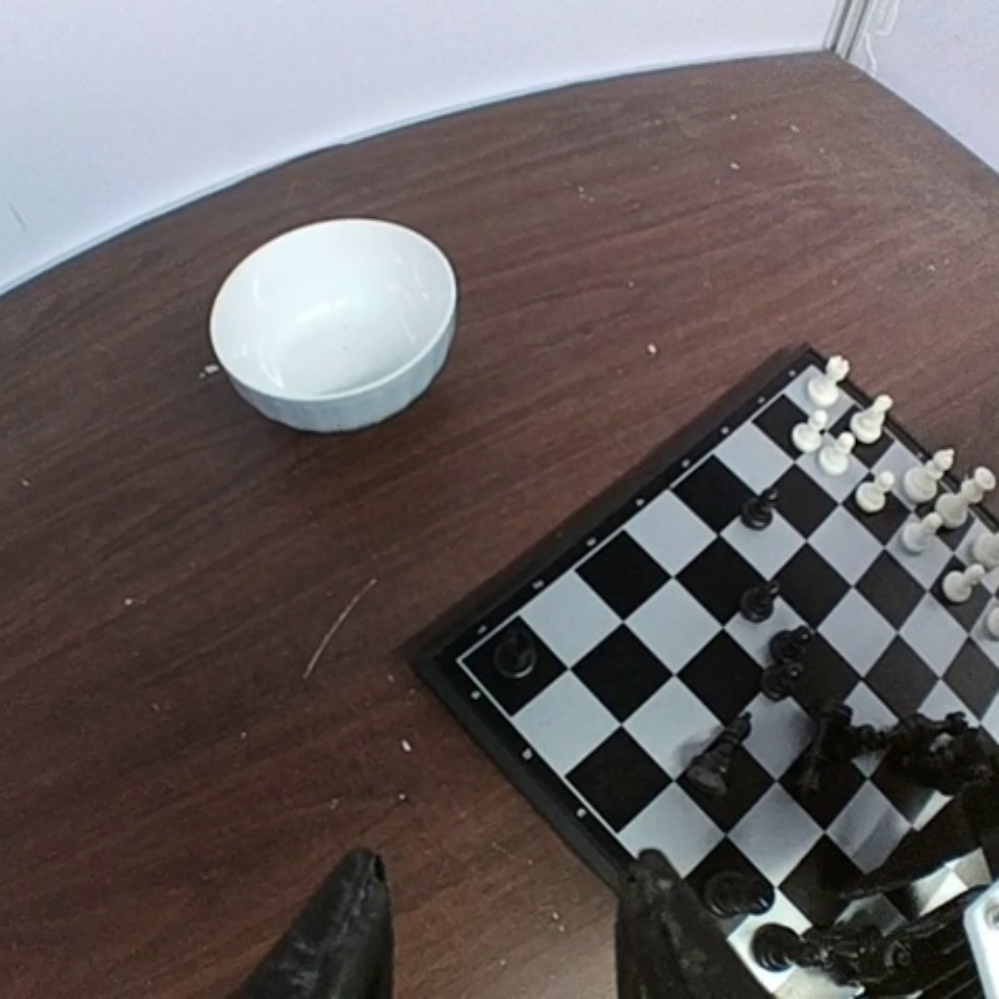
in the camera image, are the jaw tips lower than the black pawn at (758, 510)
Yes.
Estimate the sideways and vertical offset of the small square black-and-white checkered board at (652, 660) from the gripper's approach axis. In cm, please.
Right: 6.2 cm, then down: 8.4 cm.
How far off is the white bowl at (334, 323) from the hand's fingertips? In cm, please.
About 32.0 cm.
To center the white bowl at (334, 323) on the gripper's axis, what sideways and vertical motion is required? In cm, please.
Left: 9.2 cm, then up: 3.5 cm.
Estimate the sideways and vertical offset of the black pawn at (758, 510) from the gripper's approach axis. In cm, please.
Right: 11.7 cm, then down: 3.7 cm.
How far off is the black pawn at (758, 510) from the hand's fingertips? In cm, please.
About 25.4 cm.
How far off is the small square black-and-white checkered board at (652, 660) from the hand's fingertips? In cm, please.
About 20.2 cm.
